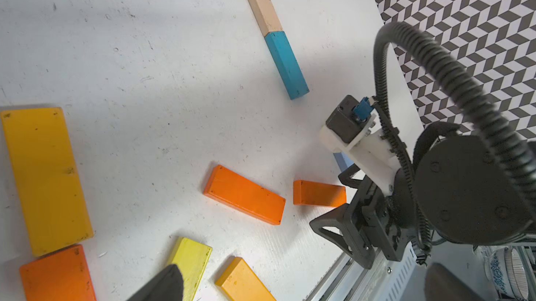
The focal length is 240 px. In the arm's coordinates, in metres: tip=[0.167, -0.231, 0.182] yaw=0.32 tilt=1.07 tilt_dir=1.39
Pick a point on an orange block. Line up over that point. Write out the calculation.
Orange block: pixel (58, 290)
Where the gripper would land: (166, 254)
Offset right in the image: about -0.064 m
Offset up in the image: about -0.017 m
Image right, in the arm's axes = (cos(yaw), sin(yaw)) = (cos(0.32), sin(0.32)) = (0.949, 0.315)
Image up, in the arm's axes = (-sin(yaw), cos(yaw)) = (-0.315, 0.949)
Move = offset right * image right + offset up * image up = -0.064 * (0.949, 0.315) + (-0.017) * (-0.315, 0.949) = (-0.055, -0.036) m
Goal = tip + move = (0.167, -0.231) + (-0.055, -0.036) = (0.112, -0.267) m
Distance to move = sqrt((-0.055)^2 + (-0.036)^2) = 0.066 m
Lined up before moving (within 0.02 m)? 0.066 >= 0.02, so no
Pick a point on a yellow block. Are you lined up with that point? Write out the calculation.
Yellow block: pixel (44, 165)
Where the gripper would land: (166, 254)
Offset right in the image: about -0.091 m
Offset up in the image: about 0.054 m
Image right, in the arm's axes = (cos(yaw), sin(yaw)) = (cos(0.32), sin(0.32)) = (0.949, 0.315)
Image up, in the arm's axes = (-sin(yaw), cos(yaw)) = (-0.315, 0.949)
Move = offset right * image right + offset up * image up = -0.091 * (0.949, 0.315) + 0.054 * (-0.315, 0.949) = (-0.103, 0.023) m
Goal = tip + move = (0.167, -0.231) + (-0.103, 0.023) = (0.064, -0.208) m
Distance to move = sqrt((-0.103)^2 + 0.023^2) = 0.106 m
Lined up (within 0.02 m)? 0.106 >= 0.02, so no
